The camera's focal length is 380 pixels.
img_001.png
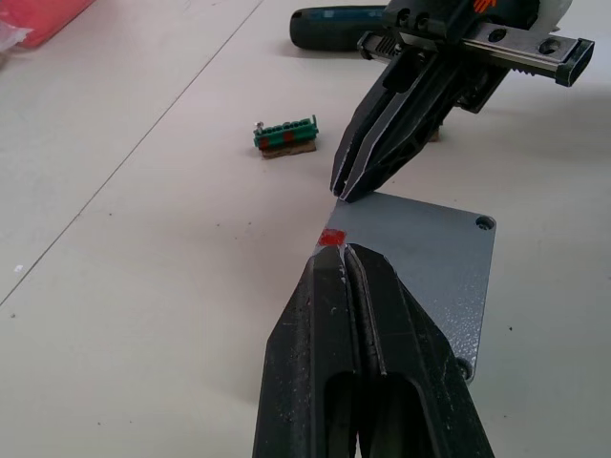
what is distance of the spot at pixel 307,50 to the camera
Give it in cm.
35.7
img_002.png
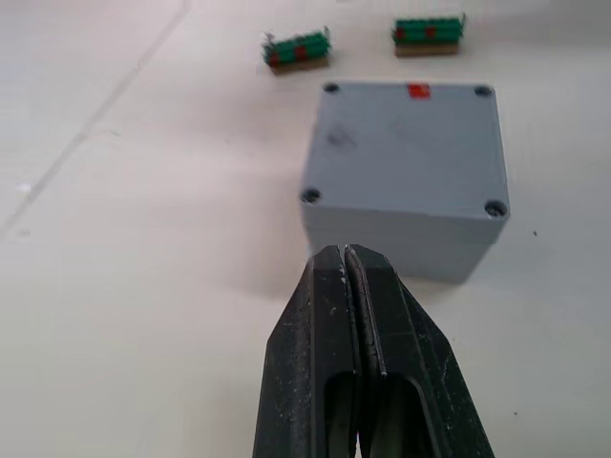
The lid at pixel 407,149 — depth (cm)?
14.0
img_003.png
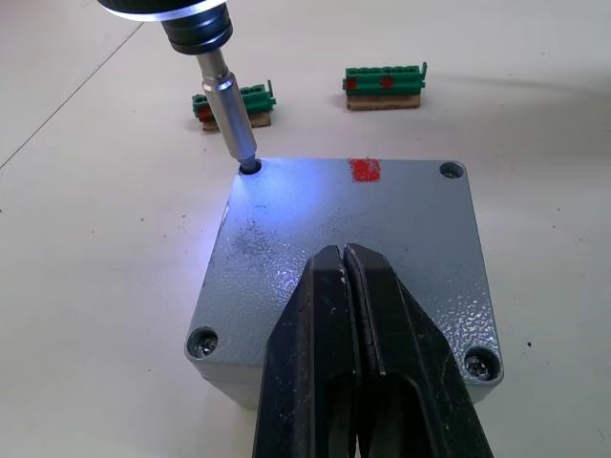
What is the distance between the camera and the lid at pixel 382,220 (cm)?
11.2
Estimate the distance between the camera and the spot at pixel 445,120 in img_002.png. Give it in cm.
14.6
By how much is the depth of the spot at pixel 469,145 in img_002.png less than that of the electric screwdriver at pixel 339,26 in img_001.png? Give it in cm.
19.0
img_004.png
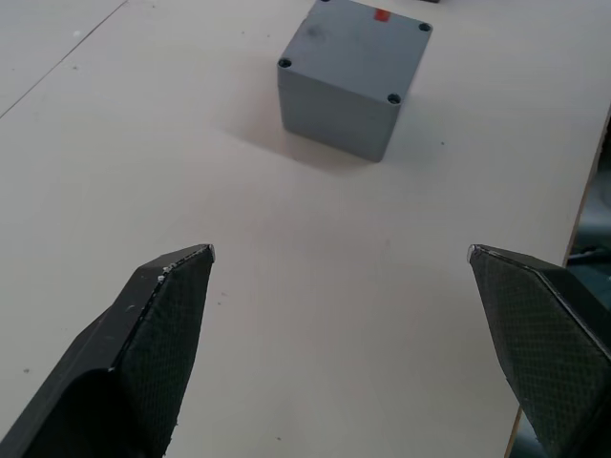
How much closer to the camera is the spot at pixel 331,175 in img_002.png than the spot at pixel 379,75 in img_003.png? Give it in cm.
7.9
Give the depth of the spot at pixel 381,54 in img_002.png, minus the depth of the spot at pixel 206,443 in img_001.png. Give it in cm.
9.6
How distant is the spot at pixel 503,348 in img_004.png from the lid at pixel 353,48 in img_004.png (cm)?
19.2
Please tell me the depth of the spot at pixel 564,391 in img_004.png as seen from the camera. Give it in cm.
6.4
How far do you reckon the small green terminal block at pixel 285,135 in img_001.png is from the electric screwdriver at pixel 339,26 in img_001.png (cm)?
13.3
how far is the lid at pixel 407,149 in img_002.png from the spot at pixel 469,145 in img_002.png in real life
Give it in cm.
2.3
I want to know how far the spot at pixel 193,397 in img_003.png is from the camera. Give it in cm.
13.1
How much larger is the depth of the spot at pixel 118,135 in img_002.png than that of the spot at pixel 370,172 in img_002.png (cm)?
10.9
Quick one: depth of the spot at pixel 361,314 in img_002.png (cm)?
6.9
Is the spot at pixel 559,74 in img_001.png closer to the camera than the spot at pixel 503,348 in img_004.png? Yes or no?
No.
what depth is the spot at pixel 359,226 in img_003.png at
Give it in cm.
11.1
